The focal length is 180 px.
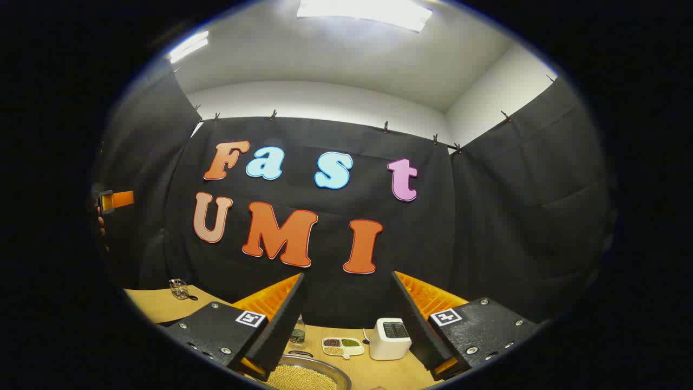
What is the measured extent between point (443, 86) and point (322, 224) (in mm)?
2486

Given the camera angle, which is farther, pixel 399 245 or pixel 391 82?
pixel 391 82

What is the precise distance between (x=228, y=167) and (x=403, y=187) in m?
1.002

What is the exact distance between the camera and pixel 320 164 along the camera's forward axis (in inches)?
35.27

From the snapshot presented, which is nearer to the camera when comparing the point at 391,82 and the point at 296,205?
the point at 296,205

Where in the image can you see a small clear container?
[178,289]

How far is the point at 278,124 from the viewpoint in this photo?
0.952m

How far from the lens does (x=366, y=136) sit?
100.4 centimetres

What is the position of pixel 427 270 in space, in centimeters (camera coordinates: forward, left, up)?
(78.4, -42.4, -42.5)

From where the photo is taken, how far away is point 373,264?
770 mm

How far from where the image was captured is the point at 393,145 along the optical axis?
996 mm

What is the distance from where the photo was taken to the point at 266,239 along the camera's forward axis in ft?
2.446

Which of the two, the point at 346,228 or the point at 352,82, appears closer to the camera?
the point at 346,228

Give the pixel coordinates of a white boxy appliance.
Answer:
(390, 339)

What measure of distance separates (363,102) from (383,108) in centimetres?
27.3

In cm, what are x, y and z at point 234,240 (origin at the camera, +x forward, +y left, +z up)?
(72.6, 57.4, -23.5)

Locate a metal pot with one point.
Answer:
[303,373]

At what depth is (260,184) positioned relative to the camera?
820 mm

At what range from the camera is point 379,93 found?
6.612ft

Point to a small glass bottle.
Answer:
(296, 331)

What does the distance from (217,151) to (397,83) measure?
2.306 meters
